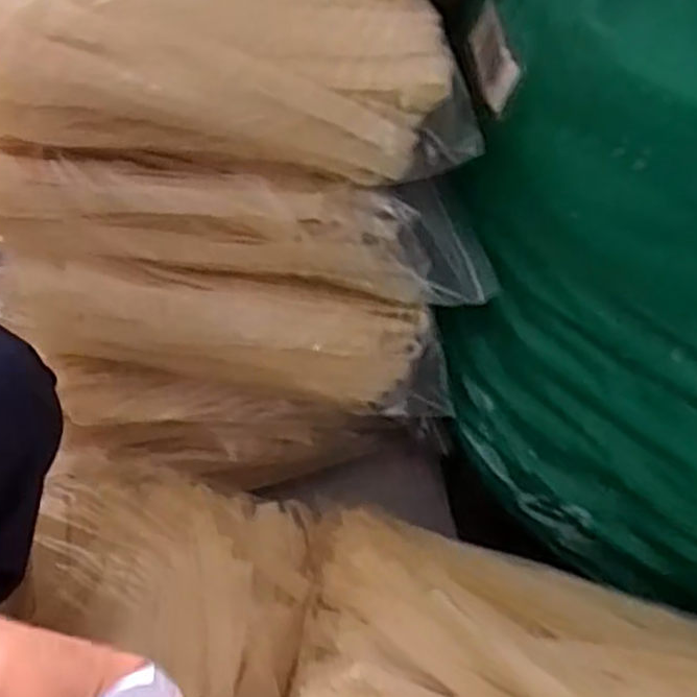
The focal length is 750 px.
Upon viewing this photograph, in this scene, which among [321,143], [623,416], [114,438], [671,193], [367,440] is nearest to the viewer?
[671,193]

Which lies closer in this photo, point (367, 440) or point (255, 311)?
point (255, 311)

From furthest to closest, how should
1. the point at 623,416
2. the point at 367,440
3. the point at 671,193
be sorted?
the point at 367,440
the point at 623,416
the point at 671,193

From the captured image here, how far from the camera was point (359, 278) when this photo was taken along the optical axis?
0.59m

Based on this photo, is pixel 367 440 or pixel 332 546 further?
pixel 367 440

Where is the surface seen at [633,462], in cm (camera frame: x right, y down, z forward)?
(19.1, 8.4, 57.9)

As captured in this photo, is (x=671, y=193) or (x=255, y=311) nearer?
(x=671, y=193)

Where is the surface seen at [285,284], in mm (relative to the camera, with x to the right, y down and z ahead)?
(-54, -48, 588)

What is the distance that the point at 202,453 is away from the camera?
0.70m

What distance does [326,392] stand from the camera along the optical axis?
2.141 ft

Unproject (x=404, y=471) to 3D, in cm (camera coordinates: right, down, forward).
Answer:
(4.9, 12.7, 77.8)

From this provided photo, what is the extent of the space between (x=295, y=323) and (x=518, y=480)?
0.765 feet

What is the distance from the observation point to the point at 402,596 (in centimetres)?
53.6

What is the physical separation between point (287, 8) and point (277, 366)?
26.1cm

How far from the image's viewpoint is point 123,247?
54.5 centimetres

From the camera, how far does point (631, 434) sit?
577 mm

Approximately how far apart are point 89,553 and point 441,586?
26.7cm

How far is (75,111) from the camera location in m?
0.48

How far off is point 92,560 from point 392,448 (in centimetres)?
34.9

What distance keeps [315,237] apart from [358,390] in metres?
0.14

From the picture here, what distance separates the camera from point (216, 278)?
577 mm

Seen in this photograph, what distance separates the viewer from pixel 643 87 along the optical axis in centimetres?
44.9

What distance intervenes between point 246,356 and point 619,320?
0.26m
